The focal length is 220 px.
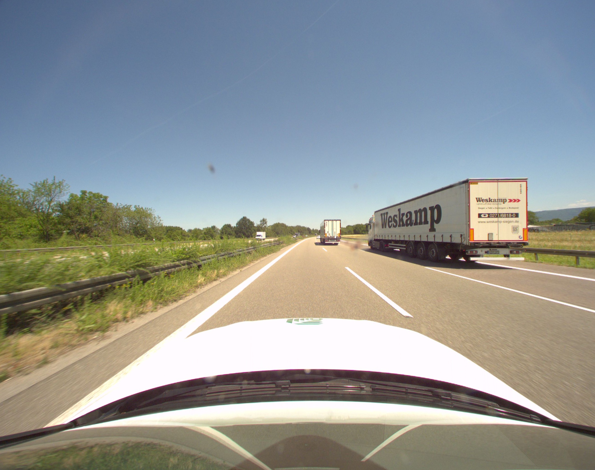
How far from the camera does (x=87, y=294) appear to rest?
4583 millimetres

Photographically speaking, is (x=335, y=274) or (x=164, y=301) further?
(x=335, y=274)

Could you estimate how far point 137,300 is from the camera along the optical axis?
15.7 feet

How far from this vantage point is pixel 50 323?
11.8 feet

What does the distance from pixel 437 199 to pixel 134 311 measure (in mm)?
13655

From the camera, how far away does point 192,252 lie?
815 centimetres

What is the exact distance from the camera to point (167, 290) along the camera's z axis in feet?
18.2

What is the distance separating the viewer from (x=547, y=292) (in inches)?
226

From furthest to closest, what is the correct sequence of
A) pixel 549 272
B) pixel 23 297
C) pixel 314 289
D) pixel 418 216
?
1. pixel 418 216
2. pixel 549 272
3. pixel 314 289
4. pixel 23 297

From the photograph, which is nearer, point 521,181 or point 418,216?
point 521,181

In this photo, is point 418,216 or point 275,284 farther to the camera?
point 418,216

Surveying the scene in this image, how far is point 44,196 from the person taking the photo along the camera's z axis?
2898 cm

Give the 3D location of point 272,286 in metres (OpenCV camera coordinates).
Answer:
(-0.88, 1.59, 6.75)

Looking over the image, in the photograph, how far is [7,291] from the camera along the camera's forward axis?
3.26 m

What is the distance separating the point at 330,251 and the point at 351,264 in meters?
9.29

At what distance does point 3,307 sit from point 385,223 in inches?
815

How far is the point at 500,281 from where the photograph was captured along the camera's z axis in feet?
23.2

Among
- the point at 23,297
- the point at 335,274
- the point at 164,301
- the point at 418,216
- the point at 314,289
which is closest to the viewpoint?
the point at 23,297

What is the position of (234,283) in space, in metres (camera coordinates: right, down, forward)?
(-2.14, 1.58, 7.07)

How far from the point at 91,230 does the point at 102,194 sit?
60.8ft

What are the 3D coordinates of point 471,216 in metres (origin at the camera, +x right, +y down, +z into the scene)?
(7.40, -0.74, 9.71)

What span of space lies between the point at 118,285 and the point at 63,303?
98cm

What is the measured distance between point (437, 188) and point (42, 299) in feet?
48.8
